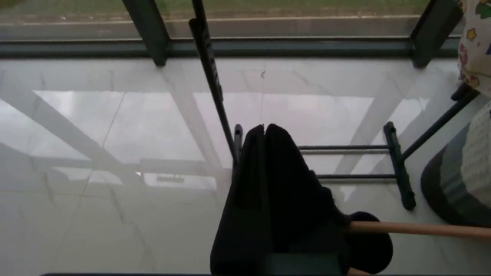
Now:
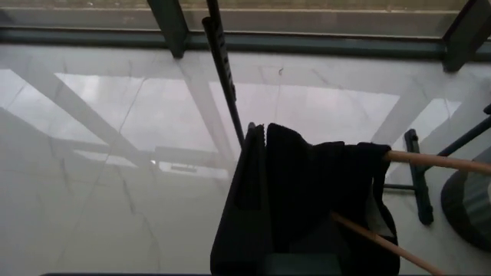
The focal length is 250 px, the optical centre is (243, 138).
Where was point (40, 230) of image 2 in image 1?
[23, 248]
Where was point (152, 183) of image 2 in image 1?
[141, 191]
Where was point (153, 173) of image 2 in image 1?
[139, 183]
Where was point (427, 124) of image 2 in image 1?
[404, 118]
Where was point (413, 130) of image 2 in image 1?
[391, 122]
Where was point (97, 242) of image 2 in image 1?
[87, 255]
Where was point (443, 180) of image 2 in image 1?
[421, 166]
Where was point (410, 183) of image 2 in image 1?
[392, 172]
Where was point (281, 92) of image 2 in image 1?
[264, 94]
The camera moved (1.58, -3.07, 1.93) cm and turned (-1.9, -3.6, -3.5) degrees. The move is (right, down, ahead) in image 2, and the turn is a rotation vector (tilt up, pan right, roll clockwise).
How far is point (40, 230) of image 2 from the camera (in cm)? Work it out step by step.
Match in image 1: (23, 248)
Lens distortion: small
Corrected for the turn = (23, 248) rotated by (1.9, 3.6, 3.5) degrees = (46, 221)
Disparity in y = 221 − 230 = -9 px, too small to triangulate
Depth by eye ≈ 103.1 cm
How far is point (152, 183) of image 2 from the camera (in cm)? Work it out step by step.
Match in image 1: (141, 191)
Lens distortion: small
Corrected for the turn = (141, 191) rotated by (1.9, 3.6, 3.5) degrees = (157, 176)
Disparity in y = 176 − 183 = -7 px, too small to triangulate
Depth by eye ≈ 107.1 cm
